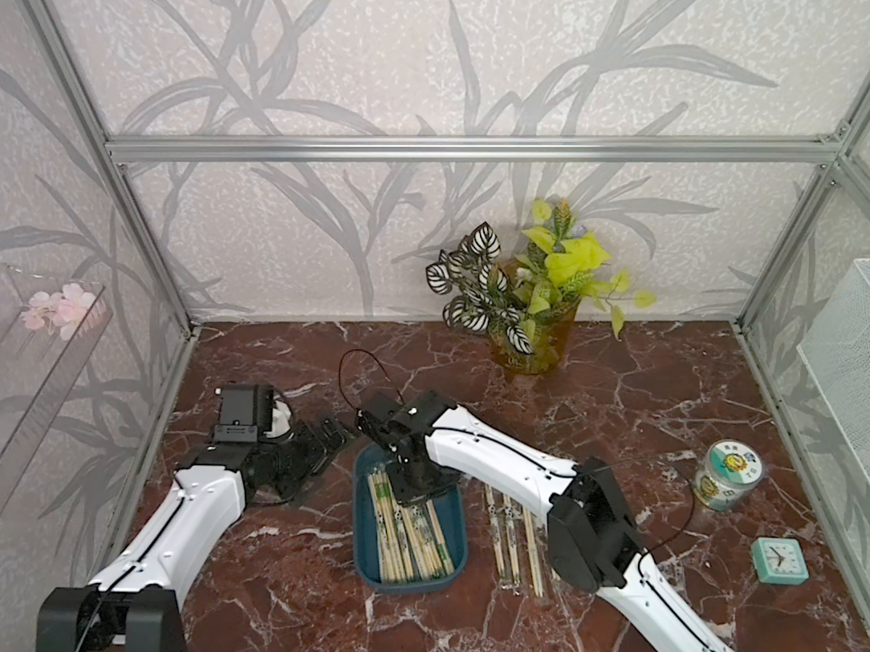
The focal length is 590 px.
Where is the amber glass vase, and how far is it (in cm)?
(546, 335), 118.4 cm
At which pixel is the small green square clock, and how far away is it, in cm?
(775, 561), 88.2 cm
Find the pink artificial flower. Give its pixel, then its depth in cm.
(75, 313), 77.0 cm
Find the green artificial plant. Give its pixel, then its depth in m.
(535, 296), 0.969 m
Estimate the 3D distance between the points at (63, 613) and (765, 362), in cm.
124.0
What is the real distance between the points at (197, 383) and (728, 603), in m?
0.986
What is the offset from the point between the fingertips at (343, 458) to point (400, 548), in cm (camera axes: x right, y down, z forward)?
8.2, 14.2, 3.1
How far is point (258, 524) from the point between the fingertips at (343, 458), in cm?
20.0
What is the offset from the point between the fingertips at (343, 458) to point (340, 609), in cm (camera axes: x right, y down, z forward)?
-0.2, 21.7, -1.7
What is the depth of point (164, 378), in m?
1.193
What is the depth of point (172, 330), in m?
1.240
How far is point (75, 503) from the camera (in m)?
0.919
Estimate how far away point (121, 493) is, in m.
1.033
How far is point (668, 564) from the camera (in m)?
0.903
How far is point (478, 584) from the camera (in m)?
0.886
